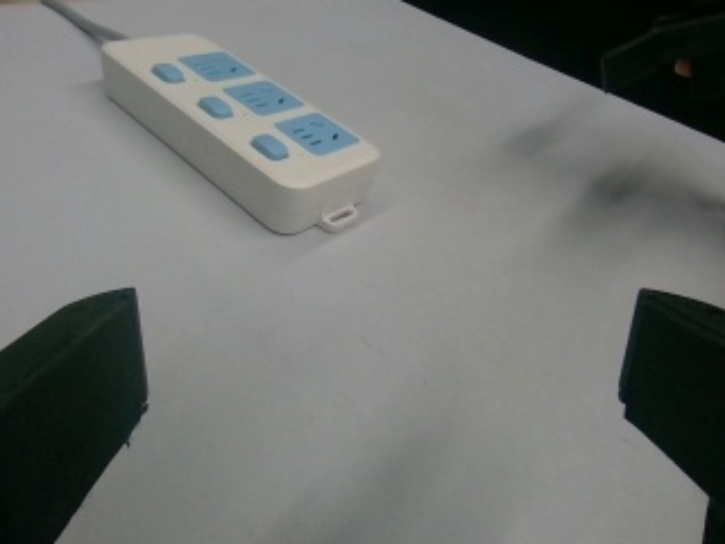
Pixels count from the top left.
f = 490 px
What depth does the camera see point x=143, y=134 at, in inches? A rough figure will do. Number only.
11
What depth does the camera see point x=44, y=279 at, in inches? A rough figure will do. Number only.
7
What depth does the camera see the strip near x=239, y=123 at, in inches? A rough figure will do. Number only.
10
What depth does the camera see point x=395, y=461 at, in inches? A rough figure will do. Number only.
7
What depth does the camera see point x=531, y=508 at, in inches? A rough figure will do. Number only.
7
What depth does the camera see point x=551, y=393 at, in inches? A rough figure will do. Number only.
8
